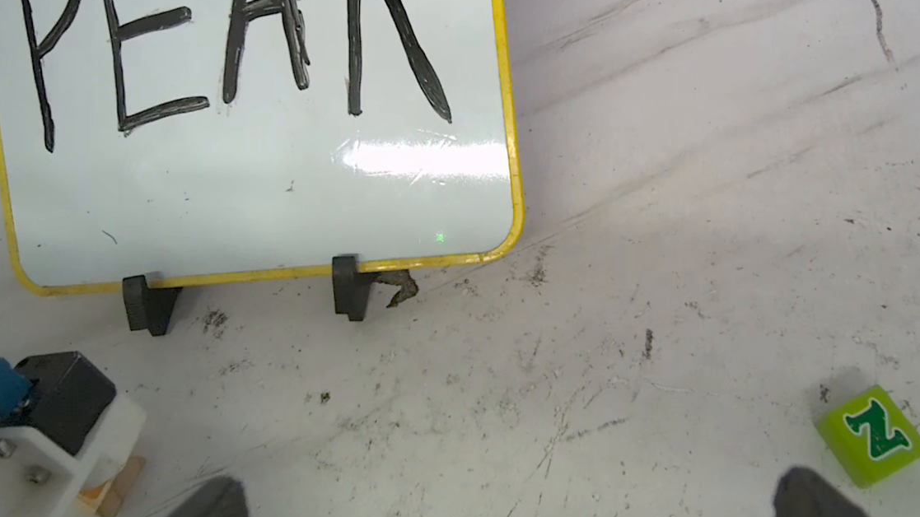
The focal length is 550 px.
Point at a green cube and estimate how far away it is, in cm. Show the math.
Pixel: (872, 440)
Edge pixels: (839, 459), (903, 415)
Apparent size = √((903 − 839)² + (459 − 415)²) = 78 px
Real size ≈ 3.3 cm
Distance from the camera = focal length × real size ÷ apparent size = 550 × 3.3 ÷ 78 = 23.3 cm
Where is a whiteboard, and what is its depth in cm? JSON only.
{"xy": [225, 142], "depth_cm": 33.6}
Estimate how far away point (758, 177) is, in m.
0.343
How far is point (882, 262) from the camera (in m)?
0.301
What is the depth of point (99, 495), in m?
0.292
